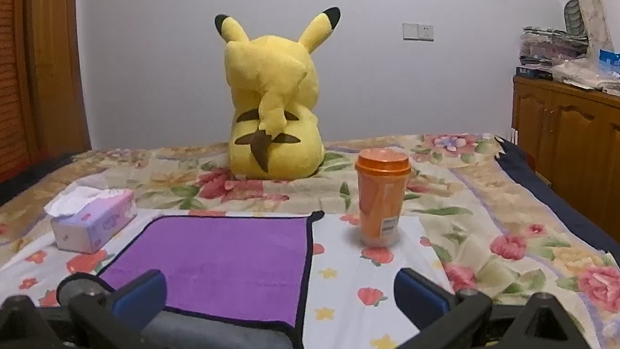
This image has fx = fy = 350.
**Turn the image a quarter turn anticlockwise: which of the orange cup at pixel (382, 169) or the yellow plush at pixel (271, 74) is then nearer the left-hand edge?**
The yellow plush

**A horizontal scan of the image sees the yellow plush at pixel (271, 74) before the orange cup at pixel (382, 169). At which edge, right or left, does the scan finish?**
Right

**Suppose the image were accidentally flipped horizontally. Would the yellow plush at pixel (271, 74) then show up to the left or right of the orange cup at pixel (382, 169)?**
Right

**Would the orange cup at pixel (382, 169) lead if the orange cup at pixel (382, 169) and the yellow plush at pixel (271, 74) got reeled in toward the camera together?**
Yes

